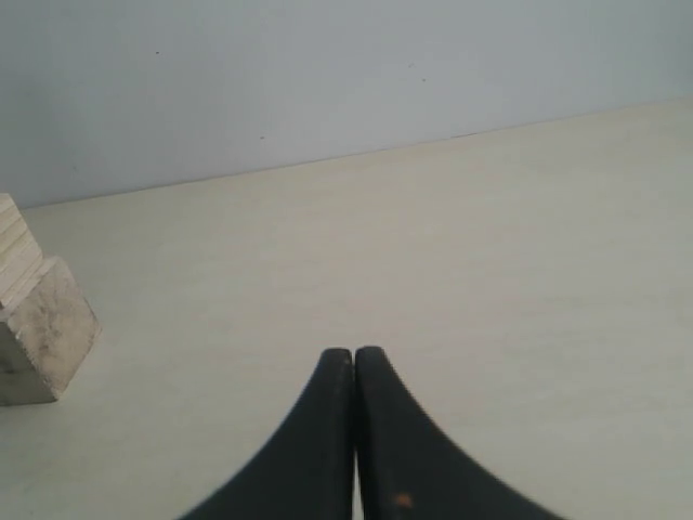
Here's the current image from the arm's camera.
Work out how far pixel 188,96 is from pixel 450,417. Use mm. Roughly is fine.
approx. 493 mm
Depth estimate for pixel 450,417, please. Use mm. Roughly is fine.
approx. 329 mm
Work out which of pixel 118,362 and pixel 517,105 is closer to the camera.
pixel 118,362
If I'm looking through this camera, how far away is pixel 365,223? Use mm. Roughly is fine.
approx. 540 mm
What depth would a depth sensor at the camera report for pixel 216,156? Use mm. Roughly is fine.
approx. 689 mm
